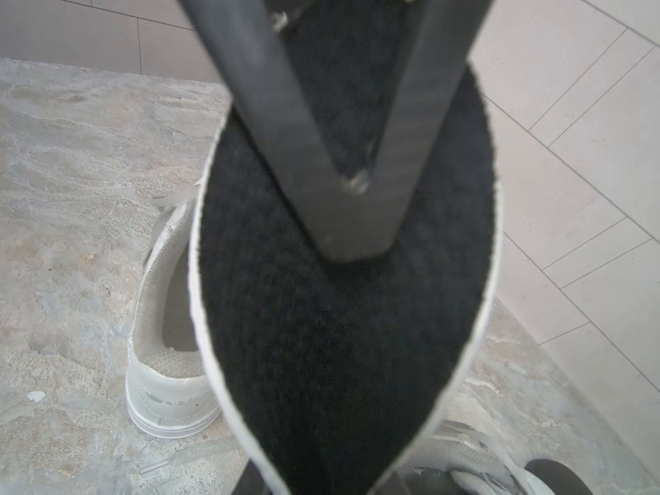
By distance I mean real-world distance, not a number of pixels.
Judging from the image, how far is the point at <435, 445> from the point at <36, 135>? Answer in a sentence.
Answer:
The straight-line distance between the point at <435, 445> and the point at <36, 135> is 485 mm.
From where this photo was taken, how far away is the point at <119, 223>? Answer in a sentence.
Answer:
The distance from the camera to the point at <119, 223> is 287 mm.
Work out how far the point at <45, 179> is from the camera's viewpoint. Answer in a sentence.
Answer:
From the viewpoint of this photo, the point at <45, 179> is 281 mm away.
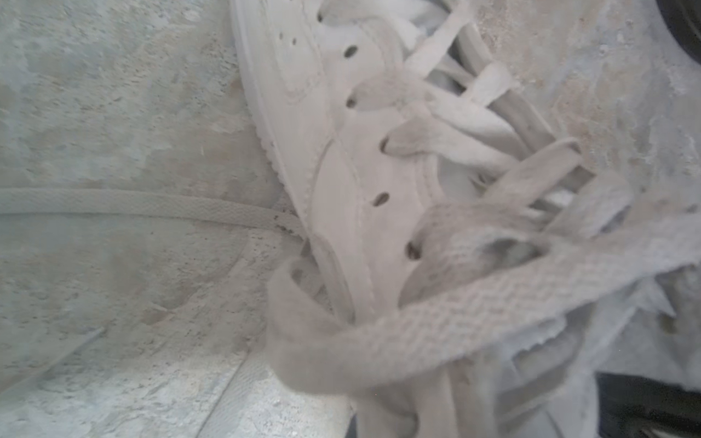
Judging from the image, how far is the point at <129, 79> from the point at <668, 21>? Answer in a sentence.
Answer:
The straight-line distance between the point at <129, 79> and the point at <668, 21> is 292 mm.
From where this photo was taken, how far away is the point at <163, 253>? Answer in a sentence.
Answer:
The distance from the camera to the point at <163, 253> is 144 mm.
Work out how far the point at <590, 97> is from the camera's viewpoint. Answer in a sentence.
Answer:
From the viewpoint of this photo, the point at <590, 97> is 193 mm away.
